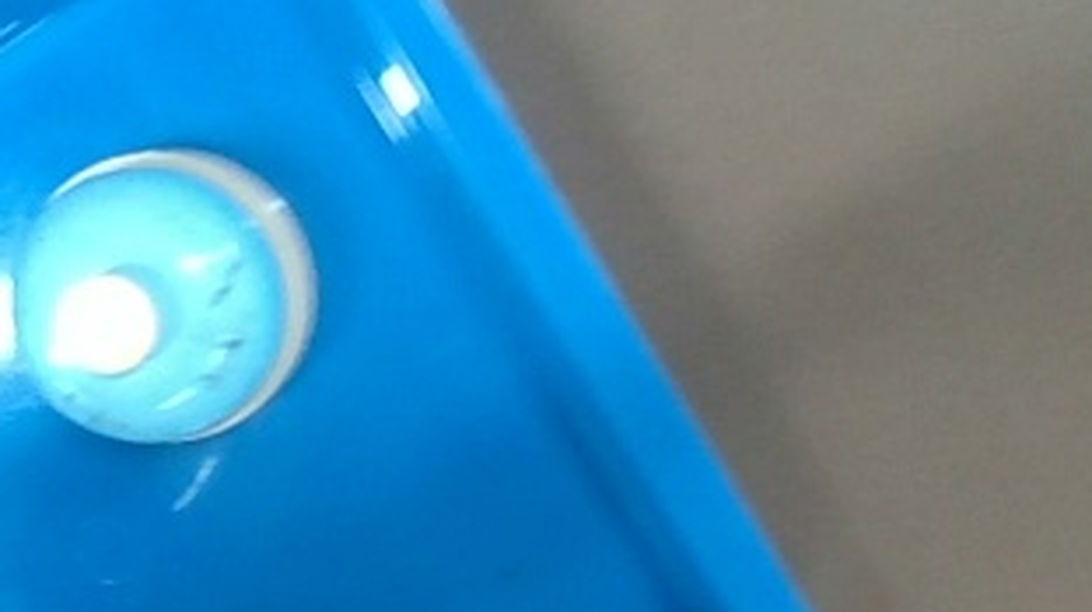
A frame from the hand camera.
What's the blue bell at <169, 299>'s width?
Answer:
~6.2 centimeters.
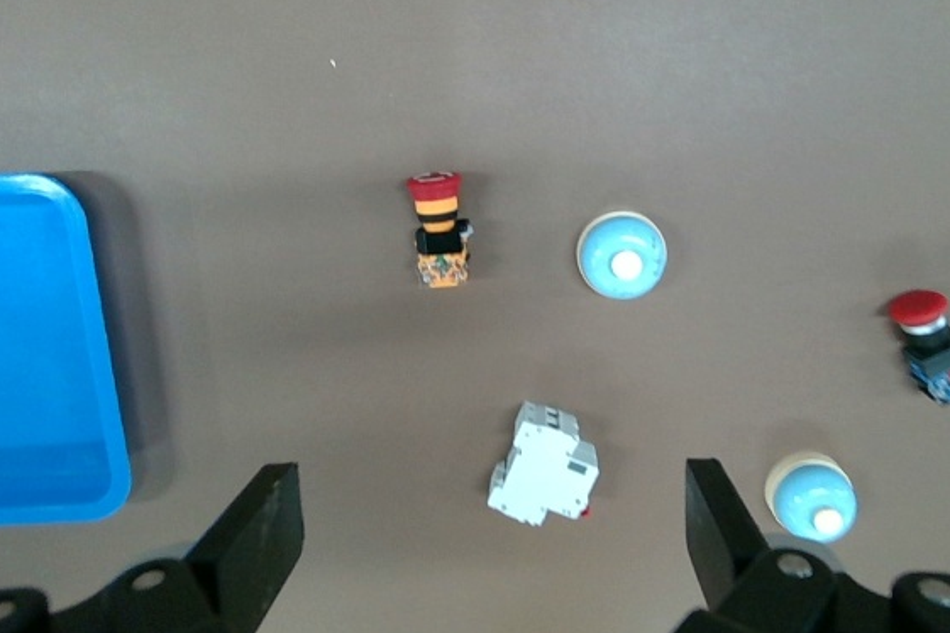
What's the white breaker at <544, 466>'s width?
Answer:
~6.7 centimeters.
